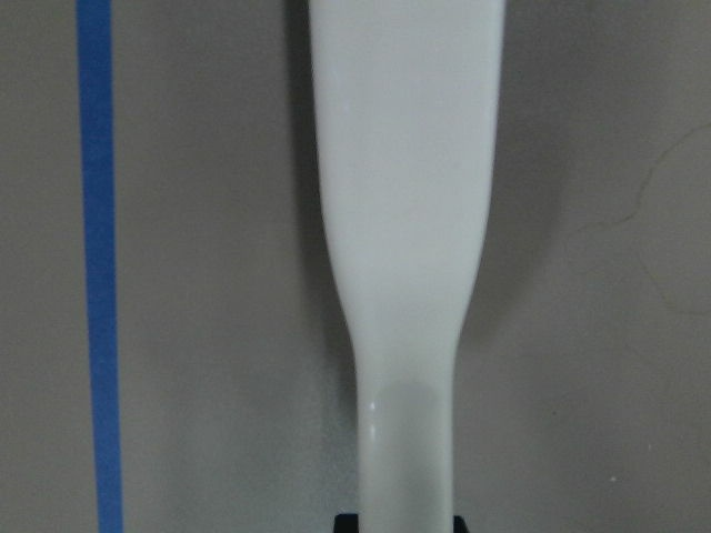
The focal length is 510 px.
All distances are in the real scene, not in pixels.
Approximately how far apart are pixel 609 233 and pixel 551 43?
0.064 metres

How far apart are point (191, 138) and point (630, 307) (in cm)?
15.8

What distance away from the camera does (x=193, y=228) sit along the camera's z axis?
0.167 metres

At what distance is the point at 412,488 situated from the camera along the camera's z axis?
13.5 centimetres

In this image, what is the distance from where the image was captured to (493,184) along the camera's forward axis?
164 millimetres

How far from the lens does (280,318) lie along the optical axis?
0.587 feet

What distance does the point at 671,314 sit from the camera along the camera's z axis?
0.596ft

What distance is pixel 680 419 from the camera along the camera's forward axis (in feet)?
0.644

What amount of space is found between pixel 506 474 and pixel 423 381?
3.82 inches

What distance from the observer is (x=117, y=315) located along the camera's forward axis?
0.177m

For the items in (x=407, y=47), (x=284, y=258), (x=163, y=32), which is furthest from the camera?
(x=284, y=258)

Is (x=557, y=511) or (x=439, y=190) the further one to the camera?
(x=557, y=511)

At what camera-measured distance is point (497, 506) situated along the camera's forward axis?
20.9cm

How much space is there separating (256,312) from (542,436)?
11.9 centimetres

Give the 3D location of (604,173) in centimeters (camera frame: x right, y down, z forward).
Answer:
(7.9, -2.9, 16.4)

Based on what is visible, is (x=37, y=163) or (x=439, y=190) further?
(x=37, y=163)

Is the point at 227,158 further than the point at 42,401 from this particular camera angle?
No

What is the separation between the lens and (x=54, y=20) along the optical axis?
0.146 metres

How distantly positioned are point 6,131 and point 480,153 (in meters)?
0.141

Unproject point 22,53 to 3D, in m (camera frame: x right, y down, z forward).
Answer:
(-0.097, -0.061, 0.149)

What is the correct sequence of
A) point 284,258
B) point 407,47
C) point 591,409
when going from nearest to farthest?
point 407,47, point 284,258, point 591,409

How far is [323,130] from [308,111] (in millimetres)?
28

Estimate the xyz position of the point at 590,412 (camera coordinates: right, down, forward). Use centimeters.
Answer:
(8.8, 5.6, 19.4)
